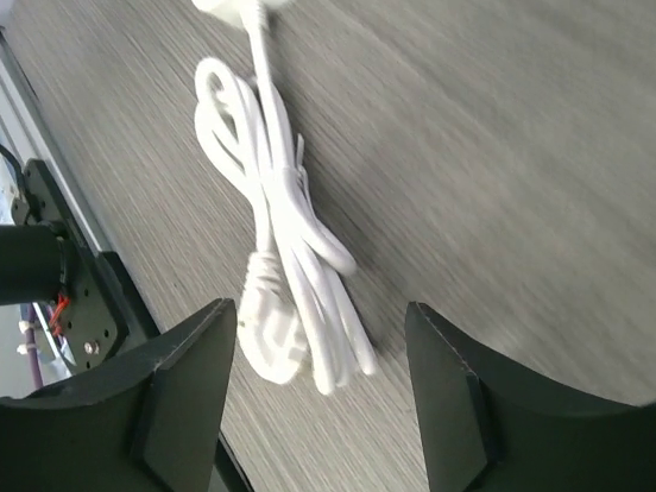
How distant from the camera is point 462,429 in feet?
0.285

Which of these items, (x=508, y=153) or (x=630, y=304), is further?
(x=508, y=153)

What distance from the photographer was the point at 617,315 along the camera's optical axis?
158 mm

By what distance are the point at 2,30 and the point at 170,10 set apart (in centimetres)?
31.4

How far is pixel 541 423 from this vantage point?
0.055 metres

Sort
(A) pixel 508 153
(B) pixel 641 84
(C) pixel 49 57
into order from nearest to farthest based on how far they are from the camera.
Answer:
(B) pixel 641 84, (A) pixel 508 153, (C) pixel 49 57

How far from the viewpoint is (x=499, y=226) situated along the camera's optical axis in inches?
7.16

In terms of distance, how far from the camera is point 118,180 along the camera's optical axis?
34.3cm

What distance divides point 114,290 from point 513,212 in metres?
0.282

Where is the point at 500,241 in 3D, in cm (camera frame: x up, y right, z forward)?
(0.2, 6.7, 18.1)

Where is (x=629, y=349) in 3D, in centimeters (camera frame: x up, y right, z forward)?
(-3.5, 10.3, 15.6)

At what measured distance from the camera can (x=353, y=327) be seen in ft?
0.667

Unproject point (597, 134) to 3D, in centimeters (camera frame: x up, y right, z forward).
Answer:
(3.9, 9.4, 16.2)

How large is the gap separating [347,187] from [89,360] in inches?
9.93

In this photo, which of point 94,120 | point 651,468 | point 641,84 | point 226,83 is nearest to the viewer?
point 651,468

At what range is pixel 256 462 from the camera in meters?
0.264

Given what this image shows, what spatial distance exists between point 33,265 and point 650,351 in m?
0.375

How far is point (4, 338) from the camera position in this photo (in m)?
0.477

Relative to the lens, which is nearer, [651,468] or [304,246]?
[651,468]

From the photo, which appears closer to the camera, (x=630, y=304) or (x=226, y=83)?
(x=630, y=304)

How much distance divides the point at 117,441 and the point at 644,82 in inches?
7.11

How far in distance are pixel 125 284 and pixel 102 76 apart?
0.523 ft

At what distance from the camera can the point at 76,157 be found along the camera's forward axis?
0.380 m
